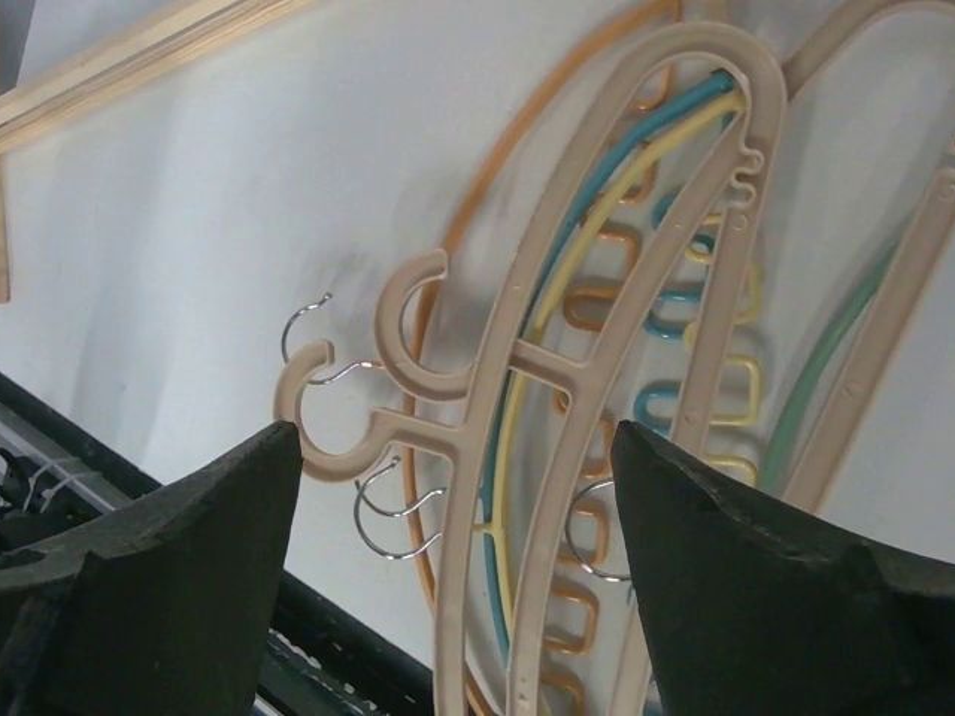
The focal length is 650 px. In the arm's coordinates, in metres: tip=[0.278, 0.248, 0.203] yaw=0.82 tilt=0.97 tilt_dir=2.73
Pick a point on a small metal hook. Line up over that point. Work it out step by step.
Small metal hook: at (363, 485)
Going straight down, the gripper lands at: (630, 390)
Offset right in the picture ≈ -0.144 m
Offset up in the picture ≈ -0.055 m
Picture right, in the arm's axes = (cos(yaw), sin(yaw)) = (cos(0.82), sin(0.82)) = (0.682, 0.731)
Picture up, in the arm's axes = (-sin(yaw), cos(yaw)) = (-0.731, 0.682)
Move = offset right × picture right + offset up × picture up = -0.144 × (0.682, 0.731) + (-0.055) × (-0.731, 0.682) = (-0.058, -0.143) m
Target = tip + move = (0.278, 0.248) + (-0.058, -0.143) = (0.220, 0.105) m
Length of the move = √((-0.058)² + (-0.143)²) = 0.154 m
Lined up to begin with (within 0.02 m)? 0.154 ≥ 0.02, so no
